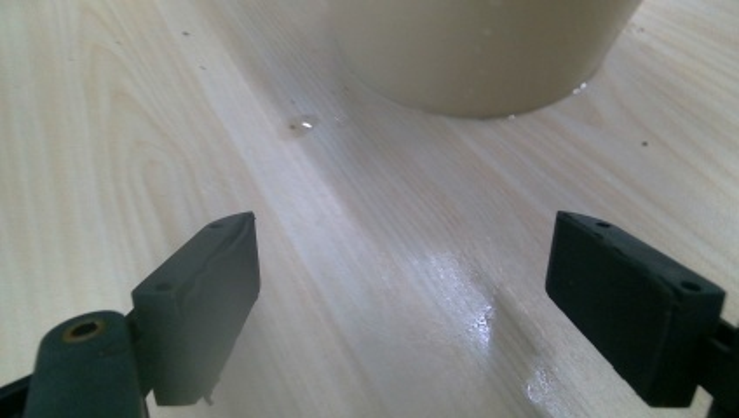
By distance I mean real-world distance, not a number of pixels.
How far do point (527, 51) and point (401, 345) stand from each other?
0.11 m

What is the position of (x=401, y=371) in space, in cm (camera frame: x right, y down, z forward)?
(1.0, 5.1, 11.7)

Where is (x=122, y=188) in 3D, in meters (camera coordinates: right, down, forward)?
(-0.102, -0.008, 0.157)

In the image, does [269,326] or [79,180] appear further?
[79,180]

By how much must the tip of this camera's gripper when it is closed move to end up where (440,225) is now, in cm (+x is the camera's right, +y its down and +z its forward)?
(1.7, 0.0, 2.7)

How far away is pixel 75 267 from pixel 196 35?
0.13 metres

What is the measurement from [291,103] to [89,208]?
94 mm

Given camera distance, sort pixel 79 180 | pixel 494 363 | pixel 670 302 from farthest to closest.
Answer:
pixel 79 180 > pixel 494 363 > pixel 670 302

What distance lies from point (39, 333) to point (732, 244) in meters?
0.24

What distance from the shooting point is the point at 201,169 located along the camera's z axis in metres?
0.16

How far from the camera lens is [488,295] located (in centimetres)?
12.6

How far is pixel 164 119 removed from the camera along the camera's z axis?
174mm

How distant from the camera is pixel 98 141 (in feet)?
0.56

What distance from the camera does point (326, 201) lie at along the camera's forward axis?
0.15 m

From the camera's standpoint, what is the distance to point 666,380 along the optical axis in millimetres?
64

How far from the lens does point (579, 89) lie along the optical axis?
0.543 feet

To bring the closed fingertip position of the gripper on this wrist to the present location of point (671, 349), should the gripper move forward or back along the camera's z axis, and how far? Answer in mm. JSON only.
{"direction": "back", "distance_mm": 50}

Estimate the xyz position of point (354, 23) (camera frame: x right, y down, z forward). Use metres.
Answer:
(-0.006, -0.076, 0.156)

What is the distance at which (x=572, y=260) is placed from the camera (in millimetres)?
85

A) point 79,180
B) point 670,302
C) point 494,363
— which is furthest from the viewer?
point 79,180

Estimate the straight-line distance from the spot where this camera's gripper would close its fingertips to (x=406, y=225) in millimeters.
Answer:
29

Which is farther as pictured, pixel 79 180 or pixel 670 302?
pixel 79 180

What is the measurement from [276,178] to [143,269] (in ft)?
0.19

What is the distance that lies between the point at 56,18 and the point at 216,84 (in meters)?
0.12

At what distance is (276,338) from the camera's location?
0.12 metres

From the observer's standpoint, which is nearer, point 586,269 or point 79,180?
point 586,269

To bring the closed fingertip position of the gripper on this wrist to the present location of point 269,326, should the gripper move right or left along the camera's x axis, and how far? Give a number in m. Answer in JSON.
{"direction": "left", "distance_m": 0.042}
